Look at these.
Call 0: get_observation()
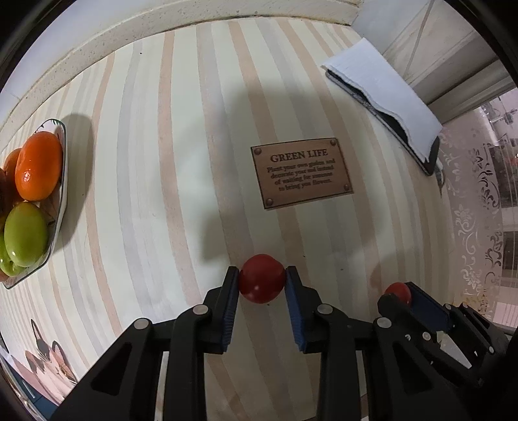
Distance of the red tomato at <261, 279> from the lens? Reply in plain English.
4.3 inches, roughly.
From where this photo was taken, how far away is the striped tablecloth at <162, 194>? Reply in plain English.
Looks like 5.0 inches.
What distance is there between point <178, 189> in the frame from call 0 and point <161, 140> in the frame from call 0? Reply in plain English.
That's roughly 1.7 inches.
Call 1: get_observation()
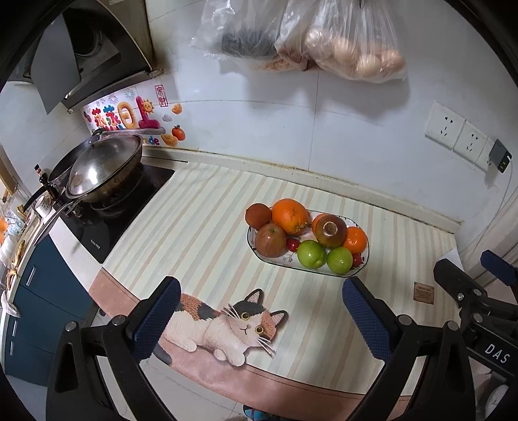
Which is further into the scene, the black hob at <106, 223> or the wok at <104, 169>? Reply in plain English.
Looks like the black hob.
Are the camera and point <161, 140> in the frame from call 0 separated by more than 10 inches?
No
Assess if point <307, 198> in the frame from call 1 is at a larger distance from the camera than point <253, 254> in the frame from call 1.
Yes
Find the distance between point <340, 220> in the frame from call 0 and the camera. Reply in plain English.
I'd estimate 5.4 inches.
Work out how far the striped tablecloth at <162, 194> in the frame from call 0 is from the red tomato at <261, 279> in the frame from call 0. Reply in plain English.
It comes to 3.5 inches.
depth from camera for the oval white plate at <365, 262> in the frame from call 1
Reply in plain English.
It's roughly 14.6 inches from the lens.
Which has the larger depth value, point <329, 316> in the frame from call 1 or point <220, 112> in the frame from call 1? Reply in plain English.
Point <220, 112> in the frame from call 1 lies farther out.
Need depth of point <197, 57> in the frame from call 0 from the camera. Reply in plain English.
Close to 5.3 inches.
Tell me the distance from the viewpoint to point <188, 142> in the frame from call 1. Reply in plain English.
About 24.0 inches from the camera.
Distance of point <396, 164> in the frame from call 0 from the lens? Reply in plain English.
Maybe 5.7 inches.
